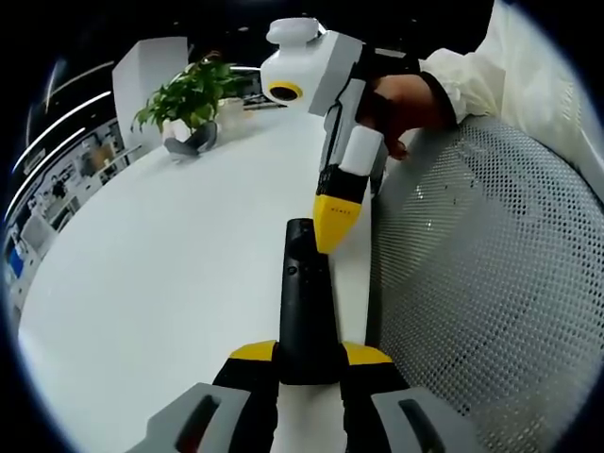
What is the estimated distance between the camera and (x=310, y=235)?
0.542 ft

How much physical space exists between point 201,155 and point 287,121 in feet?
1.35

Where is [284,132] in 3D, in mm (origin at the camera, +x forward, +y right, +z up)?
(551, -85, 339)

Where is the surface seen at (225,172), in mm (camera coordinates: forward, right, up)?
(346, -169, 135)

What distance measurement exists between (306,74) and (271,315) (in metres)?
0.19

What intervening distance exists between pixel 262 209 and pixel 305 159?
0.584 feet

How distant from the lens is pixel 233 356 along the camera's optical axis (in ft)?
0.27

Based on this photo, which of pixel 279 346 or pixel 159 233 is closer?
pixel 279 346

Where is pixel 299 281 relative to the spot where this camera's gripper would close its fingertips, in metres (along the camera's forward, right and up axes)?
(0.007, -0.006, 0.024)

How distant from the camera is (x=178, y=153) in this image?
41.6 centimetres

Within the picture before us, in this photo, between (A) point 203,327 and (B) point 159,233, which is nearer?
(A) point 203,327

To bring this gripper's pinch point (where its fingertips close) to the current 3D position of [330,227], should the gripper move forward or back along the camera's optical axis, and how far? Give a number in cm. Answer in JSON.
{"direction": "forward", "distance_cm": 2.3}

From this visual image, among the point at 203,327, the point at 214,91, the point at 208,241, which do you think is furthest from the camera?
the point at 214,91

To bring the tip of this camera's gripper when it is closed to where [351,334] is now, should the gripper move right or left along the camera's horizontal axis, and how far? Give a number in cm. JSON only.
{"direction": "right", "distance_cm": 3.1}

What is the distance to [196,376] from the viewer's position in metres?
0.10

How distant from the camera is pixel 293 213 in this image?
0.764ft

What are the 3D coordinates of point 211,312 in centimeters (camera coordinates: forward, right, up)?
(14.3, -8.3, -5.9)

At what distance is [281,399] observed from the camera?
96 millimetres

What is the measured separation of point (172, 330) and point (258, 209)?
6.79 inches

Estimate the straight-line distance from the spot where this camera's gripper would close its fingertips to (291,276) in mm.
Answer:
31

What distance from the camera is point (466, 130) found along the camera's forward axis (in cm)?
11.5

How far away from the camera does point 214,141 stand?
1.615 ft

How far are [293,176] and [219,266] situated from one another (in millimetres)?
194

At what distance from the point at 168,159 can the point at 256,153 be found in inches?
15.14

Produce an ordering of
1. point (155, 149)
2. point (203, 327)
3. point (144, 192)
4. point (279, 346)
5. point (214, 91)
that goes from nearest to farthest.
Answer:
point (279, 346)
point (203, 327)
point (144, 192)
point (214, 91)
point (155, 149)

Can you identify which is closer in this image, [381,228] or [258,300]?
[258,300]

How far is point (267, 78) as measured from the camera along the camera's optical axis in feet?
0.41
